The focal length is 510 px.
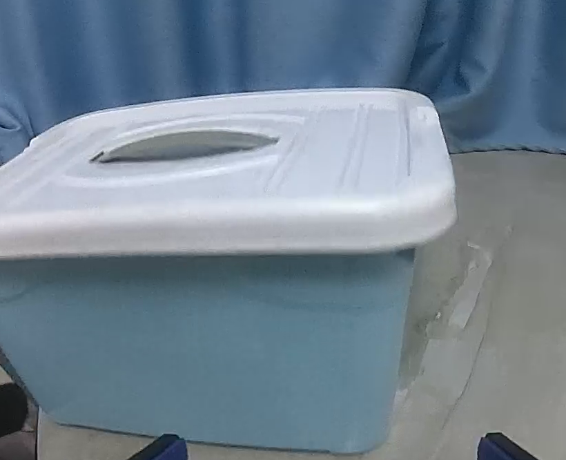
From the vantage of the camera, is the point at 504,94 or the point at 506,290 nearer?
the point at 506,290

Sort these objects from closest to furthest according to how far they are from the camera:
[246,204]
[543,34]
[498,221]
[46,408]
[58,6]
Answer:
[246,204]
[46,408]
[498,221]
[543,34]
[58,6]

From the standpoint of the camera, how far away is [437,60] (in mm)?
769

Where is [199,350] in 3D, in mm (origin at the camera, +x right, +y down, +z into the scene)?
(-44, 62, 263)

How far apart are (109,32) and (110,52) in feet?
0.13

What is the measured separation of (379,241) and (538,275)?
0.34 metres

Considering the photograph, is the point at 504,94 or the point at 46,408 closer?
the point at 46,408

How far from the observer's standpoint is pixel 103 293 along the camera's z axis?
9.98 inches

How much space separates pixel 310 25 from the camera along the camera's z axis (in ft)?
2.56

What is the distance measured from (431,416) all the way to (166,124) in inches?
11.24

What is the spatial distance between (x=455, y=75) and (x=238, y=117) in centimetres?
52.8

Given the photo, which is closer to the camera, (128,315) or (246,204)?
(246,204)

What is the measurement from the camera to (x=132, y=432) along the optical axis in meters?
0.32

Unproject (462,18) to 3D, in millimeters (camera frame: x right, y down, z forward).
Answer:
(271, -347, 736)

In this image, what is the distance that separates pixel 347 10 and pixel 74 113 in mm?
528

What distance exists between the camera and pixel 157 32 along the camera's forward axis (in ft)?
2.73

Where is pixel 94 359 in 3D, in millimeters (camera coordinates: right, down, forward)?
(-114, 73, 287)

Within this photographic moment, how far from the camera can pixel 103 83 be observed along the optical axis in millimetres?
912

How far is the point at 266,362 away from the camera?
26.0 cm

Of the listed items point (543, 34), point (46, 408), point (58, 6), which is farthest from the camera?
point (58, 6)

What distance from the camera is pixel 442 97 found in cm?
77.5

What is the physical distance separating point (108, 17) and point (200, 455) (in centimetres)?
81.7

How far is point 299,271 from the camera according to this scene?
0.22 m
